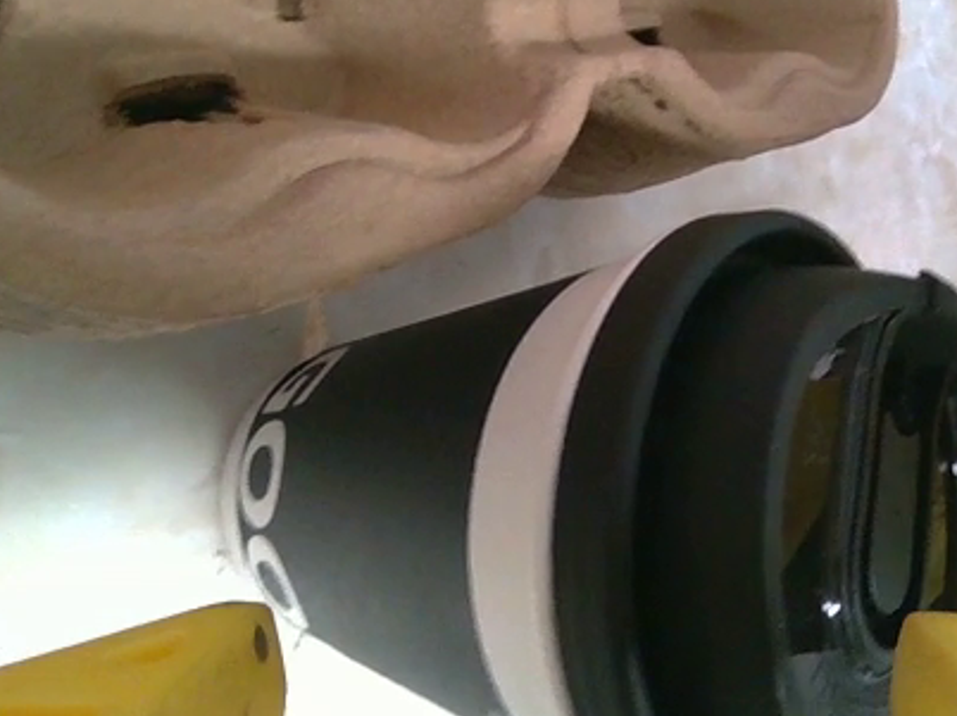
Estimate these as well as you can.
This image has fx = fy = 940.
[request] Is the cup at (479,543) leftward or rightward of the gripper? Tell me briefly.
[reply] The answer is left.
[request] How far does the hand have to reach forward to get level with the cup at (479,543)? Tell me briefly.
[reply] About 2.1 centimeters.
